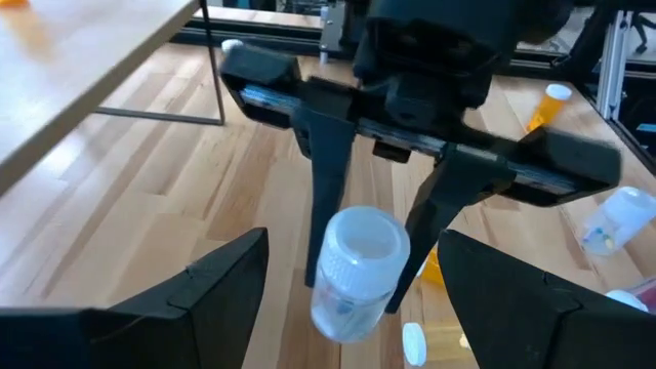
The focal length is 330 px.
pre-approach fingertip alignment for the white cap @ (365,247) (m) = right: 0.003, down: 0.008
the yellow bottle @ (559,92) side relative to gripper (left/right) = right
EE vertical move in image to aim at the yellow bottle @ (559,92) = up
